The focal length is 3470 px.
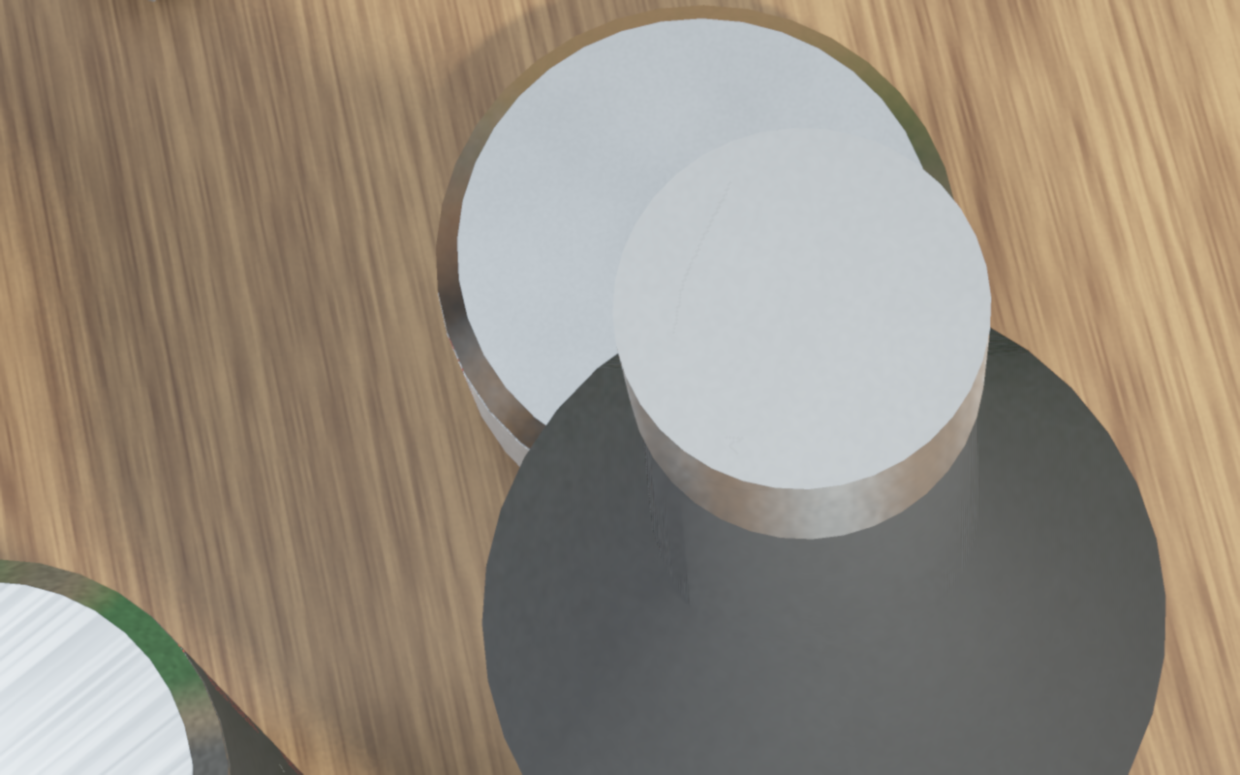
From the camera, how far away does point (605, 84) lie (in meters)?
0.566

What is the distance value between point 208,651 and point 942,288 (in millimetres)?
324

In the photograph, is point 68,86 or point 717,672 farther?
point 68,86

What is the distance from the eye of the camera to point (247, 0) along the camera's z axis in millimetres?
612

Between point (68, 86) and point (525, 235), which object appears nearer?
point (525, 235)

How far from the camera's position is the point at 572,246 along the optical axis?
558 mm

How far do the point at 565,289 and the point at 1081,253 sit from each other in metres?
0.093

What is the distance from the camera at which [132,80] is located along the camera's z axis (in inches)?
23.99

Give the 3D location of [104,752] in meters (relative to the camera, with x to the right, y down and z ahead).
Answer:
(-0.067, 0.048, 0.452)

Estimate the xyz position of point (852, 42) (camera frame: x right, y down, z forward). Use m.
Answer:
(0.040, -0.060, 0.602)

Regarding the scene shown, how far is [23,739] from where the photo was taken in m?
0.453

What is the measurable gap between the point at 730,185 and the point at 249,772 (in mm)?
214

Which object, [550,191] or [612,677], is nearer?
[612,677]

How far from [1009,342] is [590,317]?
17.2 centimetres

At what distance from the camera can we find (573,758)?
370 millimetres

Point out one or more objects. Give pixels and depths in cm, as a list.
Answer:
- bottle [820, 506]: 27.7 cm

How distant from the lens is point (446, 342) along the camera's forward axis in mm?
592

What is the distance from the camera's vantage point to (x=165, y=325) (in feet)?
1.958
